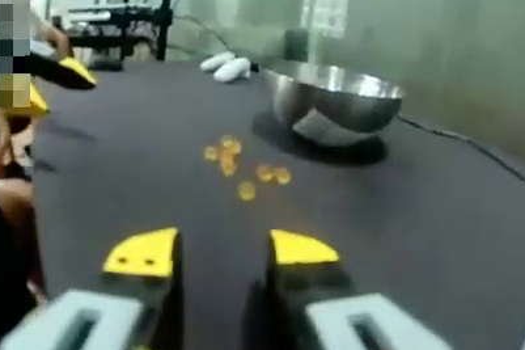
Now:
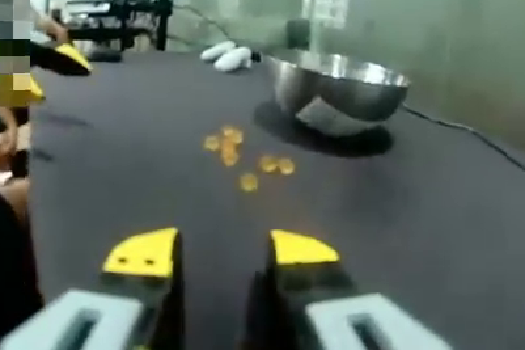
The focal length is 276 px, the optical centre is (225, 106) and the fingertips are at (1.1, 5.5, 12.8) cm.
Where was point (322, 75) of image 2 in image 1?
[318, 88]
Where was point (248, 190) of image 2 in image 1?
[246, 199]
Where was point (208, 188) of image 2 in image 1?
[207, 196]
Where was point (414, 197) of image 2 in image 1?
[410, 204]
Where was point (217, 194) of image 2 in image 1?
[216, 203]
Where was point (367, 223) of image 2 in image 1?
[361, 229]
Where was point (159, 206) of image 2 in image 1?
[159, 213]
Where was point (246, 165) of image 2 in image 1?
[244, 175]
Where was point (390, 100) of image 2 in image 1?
[385, 112]
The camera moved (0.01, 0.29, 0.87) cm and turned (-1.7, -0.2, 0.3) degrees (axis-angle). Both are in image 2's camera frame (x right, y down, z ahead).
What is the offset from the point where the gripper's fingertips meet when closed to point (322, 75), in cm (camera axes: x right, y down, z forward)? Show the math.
Match in image 1: (318, 88)
Lens distortion: small
With the camera's turn undone = (318, 88) rotated by (1.7, 0.2, -0.3) degrees = (319, 79)
Parallax in y = 79 - 75 = 4 px, too small to triangulate
Estimated depth ~ 25.5 cm
Right of the camera ~ 9.4 cm
Down from the camera ~ -3.1 cm
From the fingertips = (right, down, depth) - fingertips = (9.4, -3.1, 25.5) - (1.1, 5.5, 12.8) = (8.3, -8.6, 12.7) cm
Between the fingers? no
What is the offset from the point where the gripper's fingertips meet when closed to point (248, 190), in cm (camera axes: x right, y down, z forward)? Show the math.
Match in image 1: (246, 199)
Lens distortion: small
With the camera's turn undone = (246, 199) rotated by (1.7, 0.2, -0.3) degrees = (247, 190)
Parallax in x = 247 - 248 = -1 px, too small to triangulate
Estimated depth ~ 21.8 cm
Right of the camera ~ 1.8 cm
Down from the camera ~ 6.9 cm
From the fingertips = (right, down, depth) - fingertips = (1.8, 6.9, 21.8) - (1.1, 5.5, 12.8) = (0.7, 1.4, 9.0) cm
Between the fingers? no
